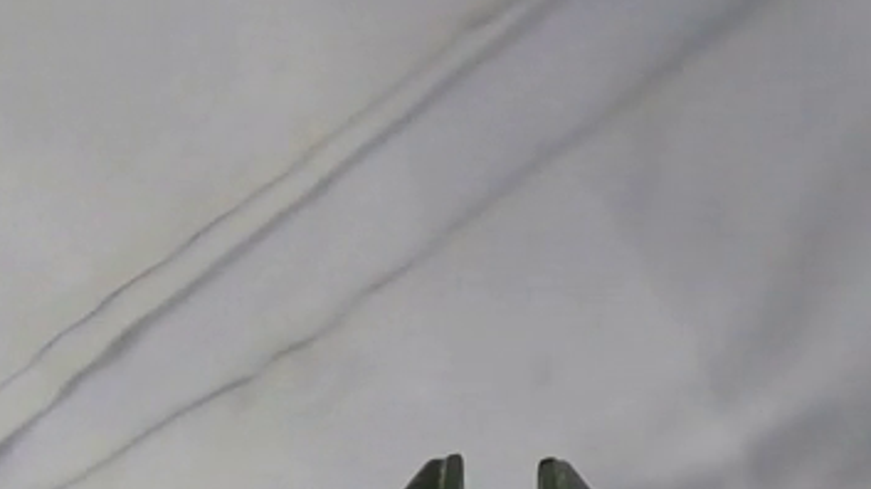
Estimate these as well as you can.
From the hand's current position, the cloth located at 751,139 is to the right.
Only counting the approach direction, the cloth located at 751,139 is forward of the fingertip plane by 82 mm.
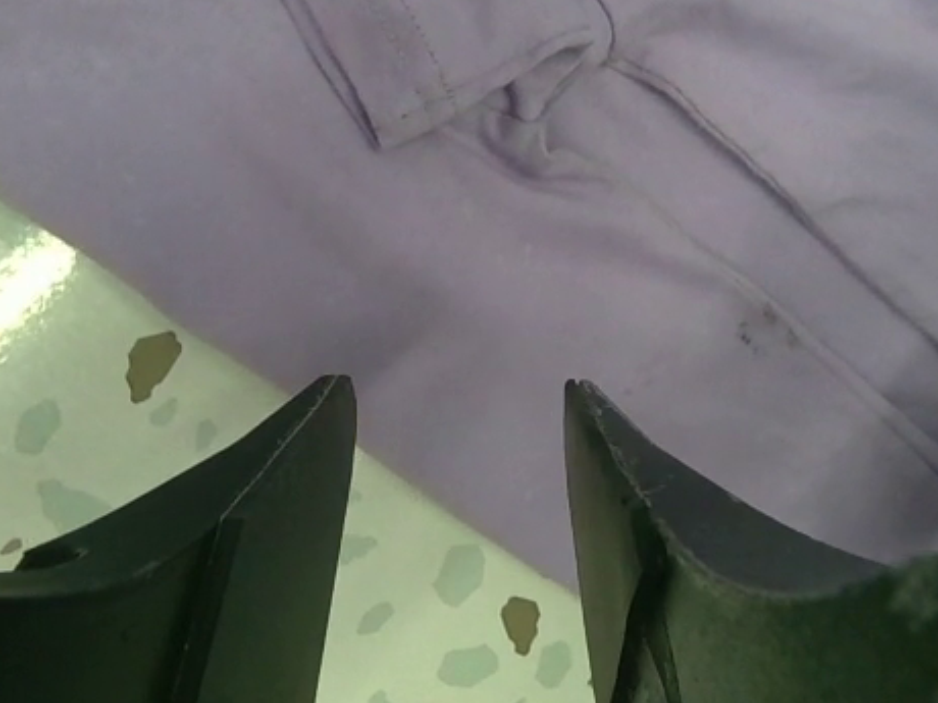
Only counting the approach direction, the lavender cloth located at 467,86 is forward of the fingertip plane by 93 mm.
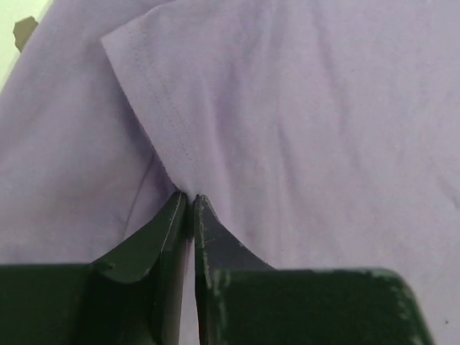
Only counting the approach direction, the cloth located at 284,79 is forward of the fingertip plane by 73 mm.
